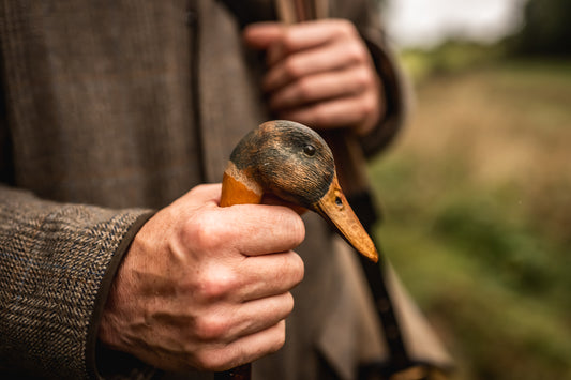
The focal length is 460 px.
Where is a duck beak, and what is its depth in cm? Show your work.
Position in the image: (345, 221)
Edges: (326, 193), (375, 261)
Span in pixels = sqrt((375 - 326)**2 + (261 - 193)**2) = 84 px
Actual span ~ 4.2 cm
Distance = focal length * actual span / span in pixels = 460 * 4.2 / 84 = 23.0 cm
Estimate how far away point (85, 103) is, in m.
0.298
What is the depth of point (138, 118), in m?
0.315
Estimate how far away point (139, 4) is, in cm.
30.7
